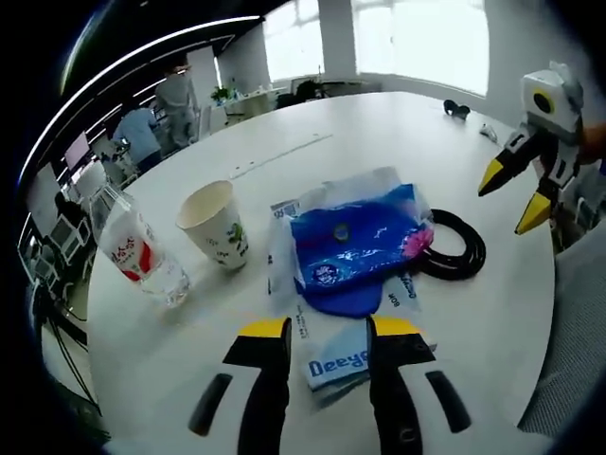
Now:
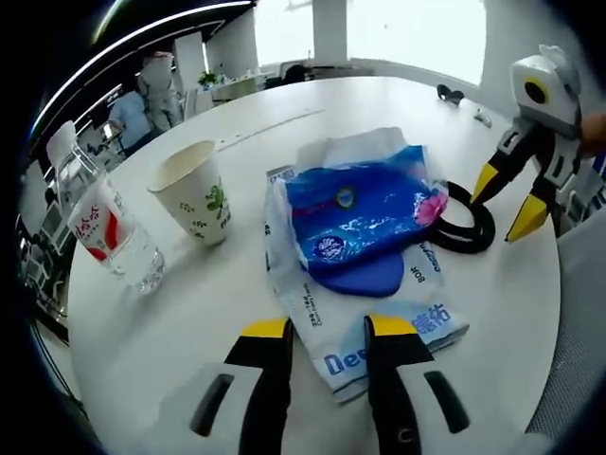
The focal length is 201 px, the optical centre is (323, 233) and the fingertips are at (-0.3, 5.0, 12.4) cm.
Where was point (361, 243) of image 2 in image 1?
[350, 271]
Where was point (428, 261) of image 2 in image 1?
[404, 288]
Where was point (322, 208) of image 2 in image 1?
[321, 240]
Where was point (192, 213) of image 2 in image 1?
[216, 246]
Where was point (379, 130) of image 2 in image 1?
[375, 170]
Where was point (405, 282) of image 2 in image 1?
[382, 306]
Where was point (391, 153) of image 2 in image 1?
[385, 191]
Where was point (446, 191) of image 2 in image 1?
[432, 227]
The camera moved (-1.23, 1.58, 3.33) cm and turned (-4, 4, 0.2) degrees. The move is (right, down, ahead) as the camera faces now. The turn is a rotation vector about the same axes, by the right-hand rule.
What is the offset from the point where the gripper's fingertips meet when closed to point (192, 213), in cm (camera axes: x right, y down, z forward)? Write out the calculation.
Match in image 1: (216, 246)
Lens distortion: too large to triangulate
Depth ≈ 13.2 cm
Right of the camera ≈ -10.2 cm
Down from the camera ≈ -1.5 cm
From the fingertips = (right, down, depth) - fingertips = (-10.2, -1.5, 13.2) - (-0.3, 5.0, 12.4) = (-9.9, -6.5, 0.8) cm
Is that point where the fingertips would close? no
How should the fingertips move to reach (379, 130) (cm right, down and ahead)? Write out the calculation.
Match in image 1: (375, 170)
Lens distortion: too large to triangulate
Depth ≈ 16.2 cm
Right of the camera ≈ 5.2 cm
Down from the camera ≈ -9.5 cm
From the fingertips = (right, down, depth) - fingertips = (5.2, -9.5, 16.2) - (-0.3, 5.0, 12.4) = (5.5, -14.5, 3.8) cm
Is that point where the fingertips would close? no
